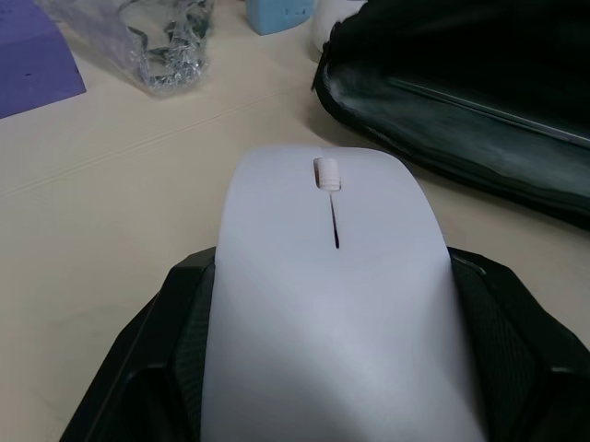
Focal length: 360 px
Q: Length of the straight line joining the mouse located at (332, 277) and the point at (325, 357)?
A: My estimate is 1.7 cm.
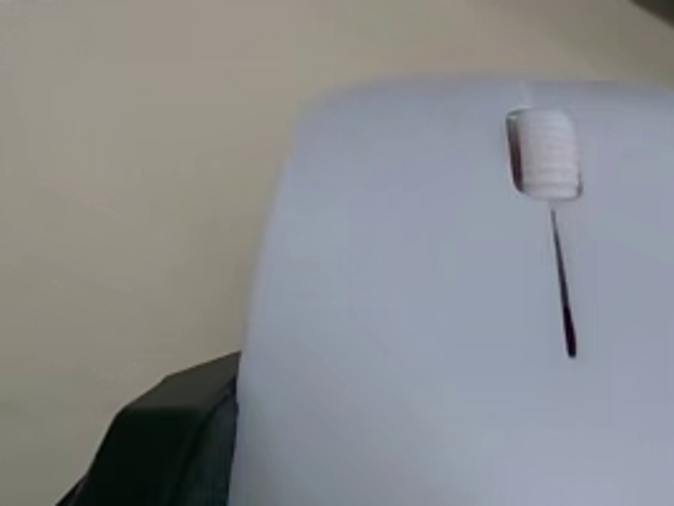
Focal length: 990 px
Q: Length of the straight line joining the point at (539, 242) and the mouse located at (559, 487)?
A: My estimate is 2.5 cm.
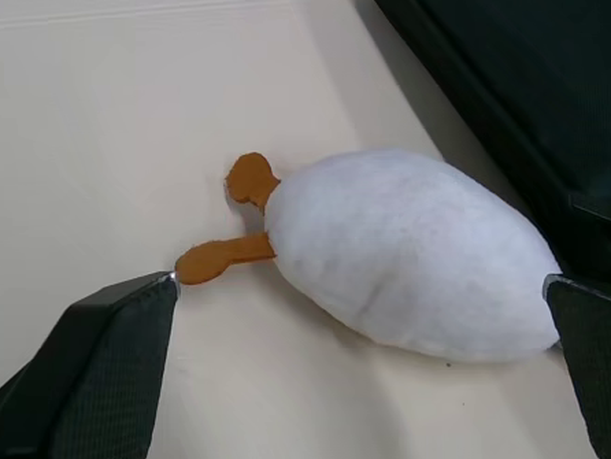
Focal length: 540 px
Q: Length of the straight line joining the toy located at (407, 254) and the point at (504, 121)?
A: My estimate is 8.4 cm.
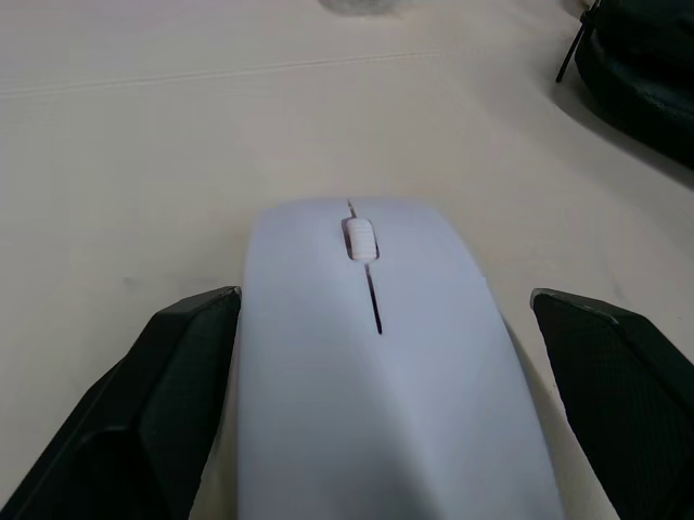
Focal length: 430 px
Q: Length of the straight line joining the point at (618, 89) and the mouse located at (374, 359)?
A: My estimate is 17.6 cm.
